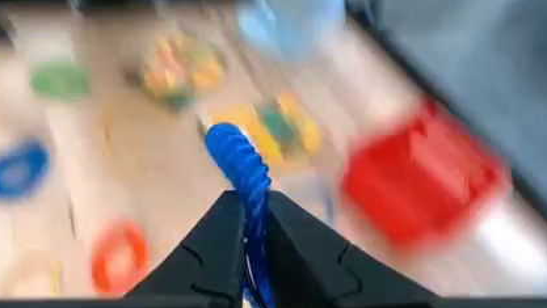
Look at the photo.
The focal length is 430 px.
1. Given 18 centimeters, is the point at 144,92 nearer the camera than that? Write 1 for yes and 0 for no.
0
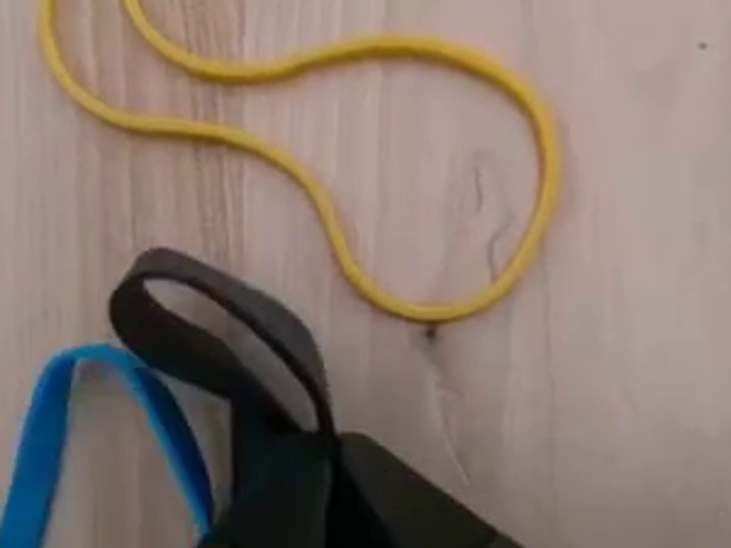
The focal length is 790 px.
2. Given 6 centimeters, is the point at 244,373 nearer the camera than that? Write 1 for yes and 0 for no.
0
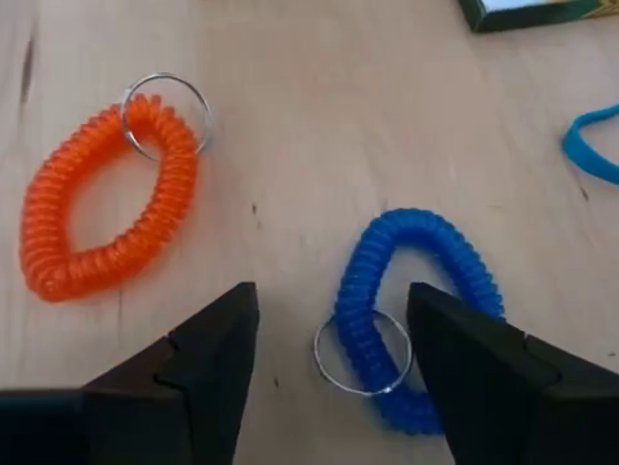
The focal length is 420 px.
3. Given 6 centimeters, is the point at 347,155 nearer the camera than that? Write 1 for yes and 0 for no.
0
